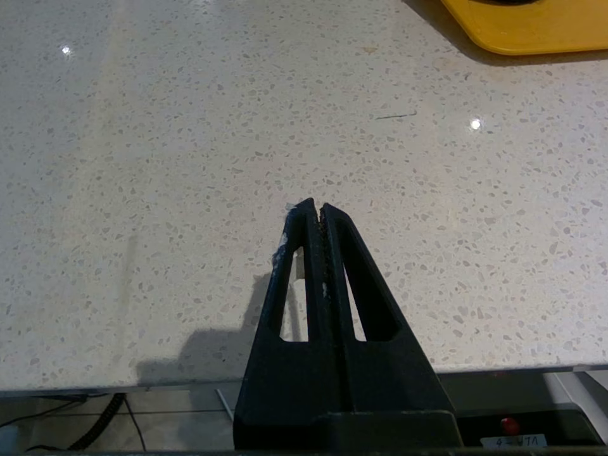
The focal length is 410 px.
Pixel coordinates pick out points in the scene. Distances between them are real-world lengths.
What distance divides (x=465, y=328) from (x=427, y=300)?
0.86 inches

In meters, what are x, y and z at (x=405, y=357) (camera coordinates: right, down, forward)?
(0.020, 0.025, 0.080)

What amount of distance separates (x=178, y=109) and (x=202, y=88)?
2.3cm

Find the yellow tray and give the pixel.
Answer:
(558, 28)

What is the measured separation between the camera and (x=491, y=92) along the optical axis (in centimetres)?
26.7

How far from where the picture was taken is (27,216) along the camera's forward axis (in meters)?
0.231

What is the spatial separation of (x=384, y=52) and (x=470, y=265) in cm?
15.8

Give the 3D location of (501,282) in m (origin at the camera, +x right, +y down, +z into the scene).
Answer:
(0.100, 0.028, 0.214)

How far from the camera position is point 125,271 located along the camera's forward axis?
0.216 meters

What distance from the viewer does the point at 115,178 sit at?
9.50 inches

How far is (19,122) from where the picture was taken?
0.855ft

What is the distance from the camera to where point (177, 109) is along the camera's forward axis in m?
0.264

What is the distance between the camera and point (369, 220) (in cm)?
22.9

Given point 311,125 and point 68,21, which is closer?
point 311,125

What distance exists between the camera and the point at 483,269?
21.7cm

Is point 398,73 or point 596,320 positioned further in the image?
point 398,73

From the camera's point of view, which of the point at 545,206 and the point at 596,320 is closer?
the point at 596,320

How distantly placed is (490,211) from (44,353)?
0.815 feet
